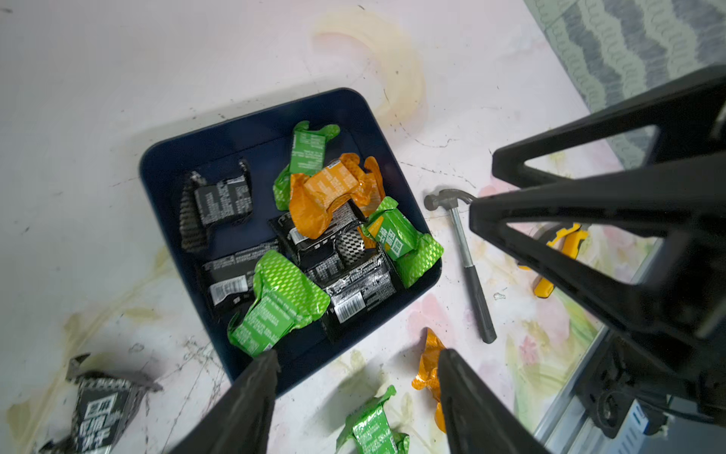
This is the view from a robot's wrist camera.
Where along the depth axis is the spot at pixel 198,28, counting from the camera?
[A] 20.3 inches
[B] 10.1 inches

[B]

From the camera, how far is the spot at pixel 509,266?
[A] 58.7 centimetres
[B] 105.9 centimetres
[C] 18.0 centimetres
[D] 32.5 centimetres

[D]

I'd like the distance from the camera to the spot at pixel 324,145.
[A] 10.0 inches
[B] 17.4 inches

[A]

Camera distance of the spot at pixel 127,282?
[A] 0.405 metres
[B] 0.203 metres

[B]

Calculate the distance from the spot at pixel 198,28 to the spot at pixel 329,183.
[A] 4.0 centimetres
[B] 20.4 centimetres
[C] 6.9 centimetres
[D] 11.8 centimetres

[B]

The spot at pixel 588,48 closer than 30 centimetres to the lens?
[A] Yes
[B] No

[B]

